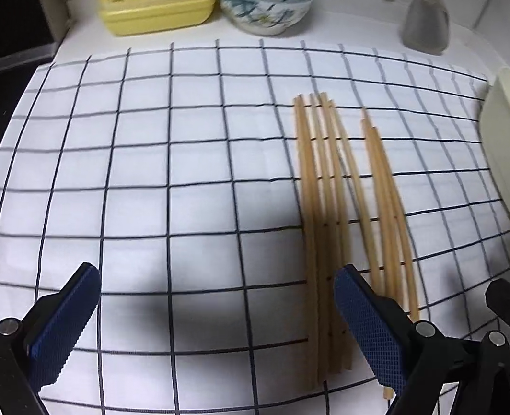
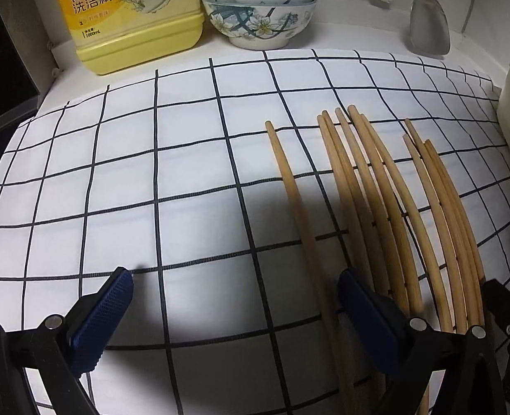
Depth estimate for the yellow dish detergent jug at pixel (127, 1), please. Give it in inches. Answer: 5.7 inches.
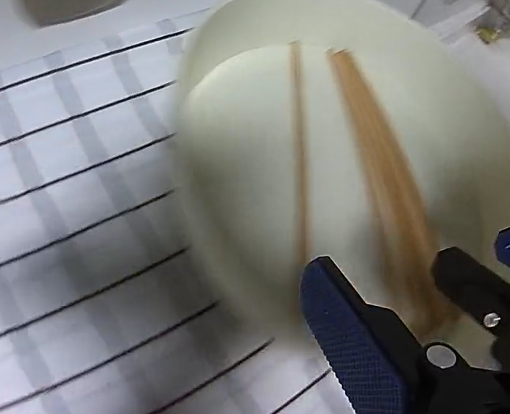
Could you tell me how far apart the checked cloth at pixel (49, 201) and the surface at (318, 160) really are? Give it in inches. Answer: Close to 7.2 inches.
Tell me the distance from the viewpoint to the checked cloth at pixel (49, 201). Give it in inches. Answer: Looks like 10.2 inches.
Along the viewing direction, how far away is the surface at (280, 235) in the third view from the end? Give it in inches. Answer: 7.9 inches, roughly.
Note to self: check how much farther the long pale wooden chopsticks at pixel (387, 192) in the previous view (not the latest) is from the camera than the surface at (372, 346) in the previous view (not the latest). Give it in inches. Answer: 2.5 inches behind.
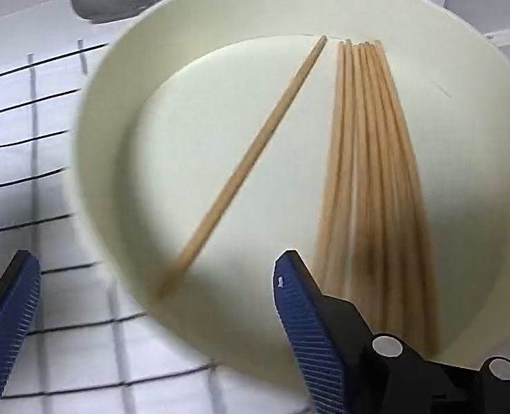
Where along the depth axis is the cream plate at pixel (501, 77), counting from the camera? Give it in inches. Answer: Its depth is about 10.0 inches.
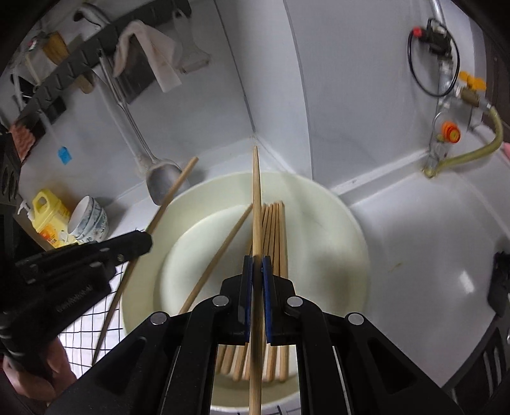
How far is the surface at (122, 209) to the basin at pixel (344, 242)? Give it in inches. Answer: Approximately 21.0 inches.
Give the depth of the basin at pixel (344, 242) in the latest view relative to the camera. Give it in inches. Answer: It's roughly 8.1 inches from the lens.
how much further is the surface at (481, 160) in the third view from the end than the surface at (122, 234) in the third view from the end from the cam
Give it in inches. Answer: Around 3.7 inches, I think.
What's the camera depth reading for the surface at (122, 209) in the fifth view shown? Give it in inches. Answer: It's 17.8 inches away.
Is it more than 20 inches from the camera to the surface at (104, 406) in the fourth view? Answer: No.
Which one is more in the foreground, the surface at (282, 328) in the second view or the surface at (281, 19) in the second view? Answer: That would be the surface at (282, 328) in the second view.
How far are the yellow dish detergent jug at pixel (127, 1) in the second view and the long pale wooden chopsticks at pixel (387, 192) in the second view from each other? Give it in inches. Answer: 10.1 inches or so.
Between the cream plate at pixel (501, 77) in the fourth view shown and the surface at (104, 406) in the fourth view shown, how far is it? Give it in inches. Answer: The distance is about 12.7 inches.
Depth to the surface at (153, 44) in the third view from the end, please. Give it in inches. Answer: The depth is 12.7 inches.
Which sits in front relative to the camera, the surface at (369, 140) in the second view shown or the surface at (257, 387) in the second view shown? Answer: The nearer one is the surface at (257, 387) in the second view shown.
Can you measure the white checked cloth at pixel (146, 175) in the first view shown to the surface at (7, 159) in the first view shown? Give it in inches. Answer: Estimated: 5.2 inches.
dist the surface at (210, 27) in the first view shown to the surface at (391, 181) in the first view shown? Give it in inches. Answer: Best guess: 10.7 inches.
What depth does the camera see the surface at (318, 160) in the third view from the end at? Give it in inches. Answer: Maybe 12.5 inches.
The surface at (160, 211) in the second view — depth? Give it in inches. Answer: The depth is 5.2 inches.
